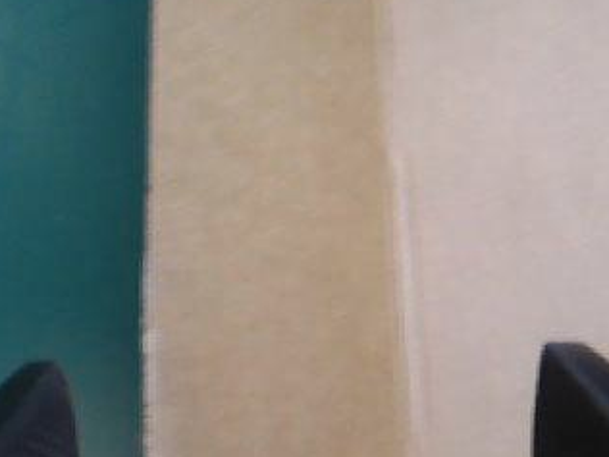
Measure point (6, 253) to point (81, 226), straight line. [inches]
1.1 inches.

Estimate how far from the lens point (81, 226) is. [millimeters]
337 millimeters.

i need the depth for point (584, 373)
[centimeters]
10.8 centimeters.

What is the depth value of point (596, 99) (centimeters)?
32.4 centimeters.

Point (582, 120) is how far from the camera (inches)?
12.7 inches.

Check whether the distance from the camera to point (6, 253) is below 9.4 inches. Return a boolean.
False

